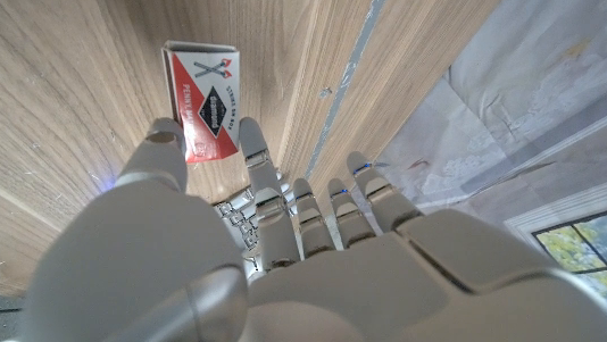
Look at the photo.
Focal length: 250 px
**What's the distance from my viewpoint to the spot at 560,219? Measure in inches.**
around 16.1 inches

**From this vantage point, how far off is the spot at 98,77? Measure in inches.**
around 6.6 inches

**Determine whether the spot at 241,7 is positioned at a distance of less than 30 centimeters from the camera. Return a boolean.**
true

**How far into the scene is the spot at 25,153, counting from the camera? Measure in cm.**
around 17.6 centimeters

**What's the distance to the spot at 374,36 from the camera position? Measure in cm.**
around 30.5 centimeters

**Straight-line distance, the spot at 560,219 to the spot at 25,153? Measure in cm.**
around 64.3 centimeters

